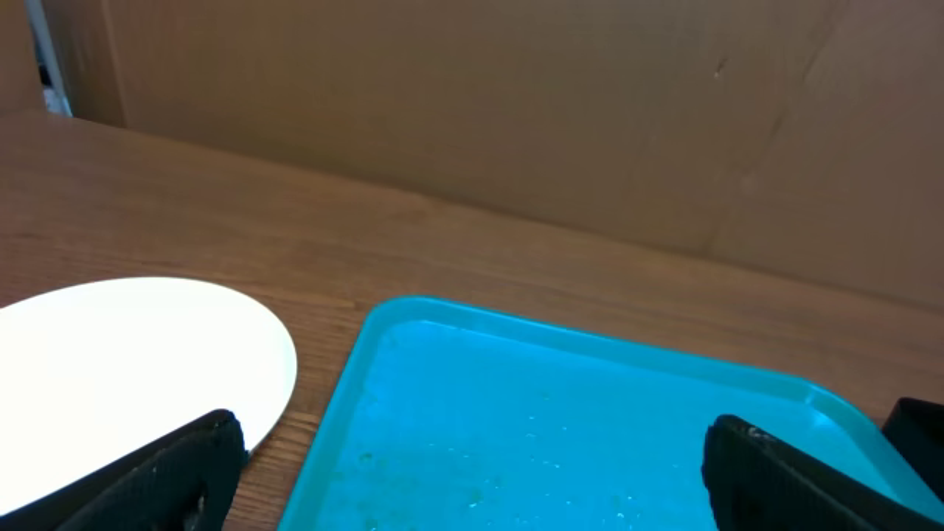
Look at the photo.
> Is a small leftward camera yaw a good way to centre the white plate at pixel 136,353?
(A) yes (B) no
(A)
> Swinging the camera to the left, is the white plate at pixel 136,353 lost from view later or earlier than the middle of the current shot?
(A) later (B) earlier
(A)
